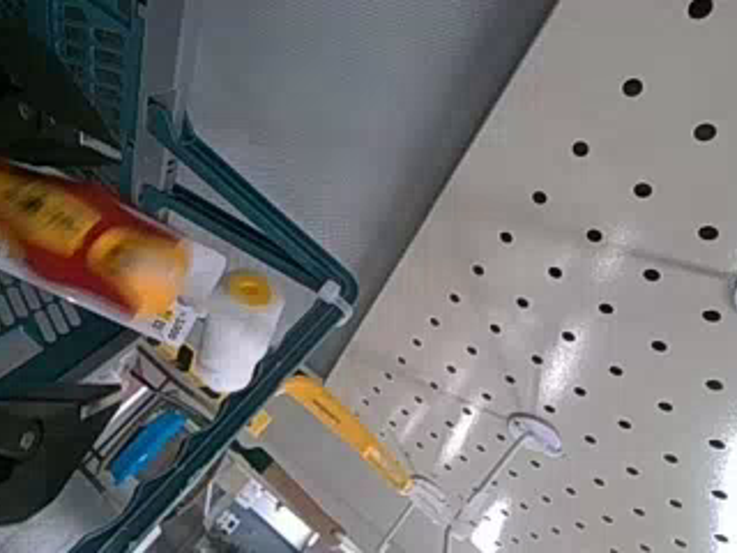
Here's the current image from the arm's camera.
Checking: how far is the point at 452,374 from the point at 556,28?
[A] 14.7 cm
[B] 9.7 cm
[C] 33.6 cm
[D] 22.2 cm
D

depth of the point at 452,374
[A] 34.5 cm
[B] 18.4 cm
A

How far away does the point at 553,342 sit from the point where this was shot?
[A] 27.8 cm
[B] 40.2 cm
A

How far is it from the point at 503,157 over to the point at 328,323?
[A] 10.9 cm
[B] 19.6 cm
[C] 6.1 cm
A

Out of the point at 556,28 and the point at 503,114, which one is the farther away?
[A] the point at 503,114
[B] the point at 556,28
A

